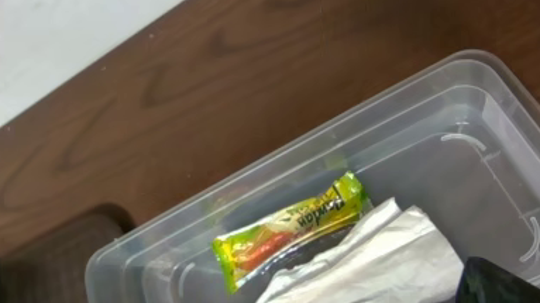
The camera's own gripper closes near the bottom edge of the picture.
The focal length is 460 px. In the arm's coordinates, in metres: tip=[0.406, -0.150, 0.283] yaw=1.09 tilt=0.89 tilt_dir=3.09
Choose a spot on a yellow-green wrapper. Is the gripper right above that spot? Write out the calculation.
Yellow-green wrapper: at (250, 245)
Spot straight below the gripper: (403, 298)
Error right in the picture ≈ -0.111 m
Error up in the picture ≈ 0.039 m
Picture right, in the arm's axes = (cos(yaw), sin(yaw)) = (cos(1.09), sin(1.09)) = (0.462, 0.887)
Picture up, in the arm's axes = (-sin(yaw), cos(yaw)) = (-0.887, 0.462)
Move = error right × picture right + error up × picture up = -0.111 × (0.462, 0.887) + 0.039 × (-0.887, 0.462) = (-0.086, -0.080) m
Goal = tip + move = (0.406, -0.150) + (-0.086, -0.080) = (0.320, -0.230) m
Length of the move = √((-0.086)² + (-0.080)²) = 0.117 m
Lined up (within 0.02 m)? 0.117 ≥ 0.02, so no
